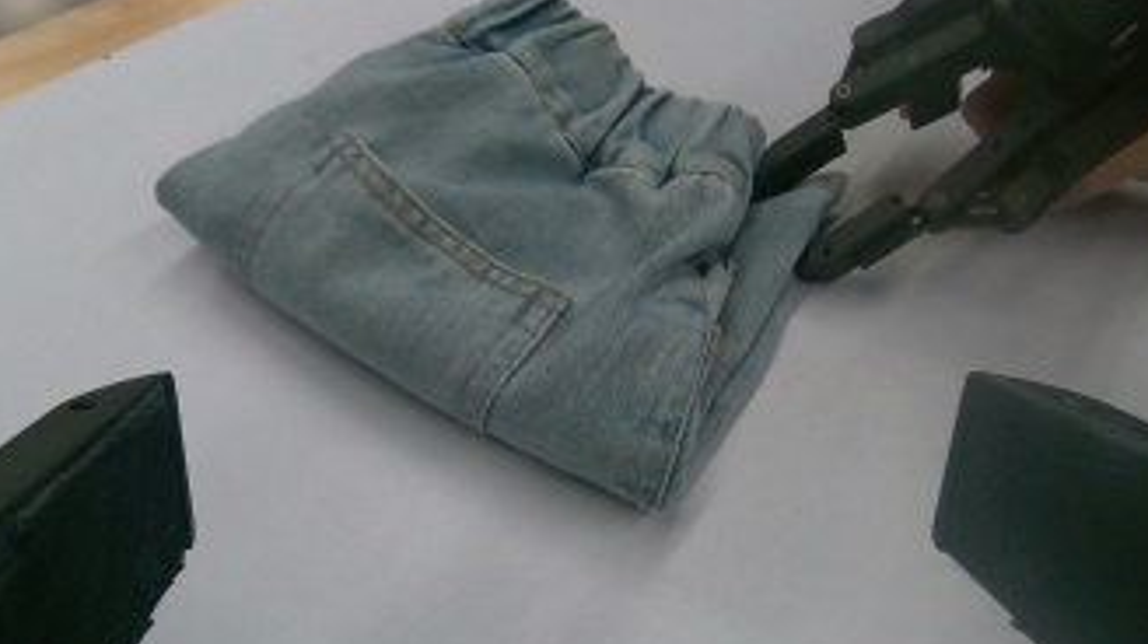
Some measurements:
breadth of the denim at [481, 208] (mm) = 173
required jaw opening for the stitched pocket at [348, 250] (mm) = 47
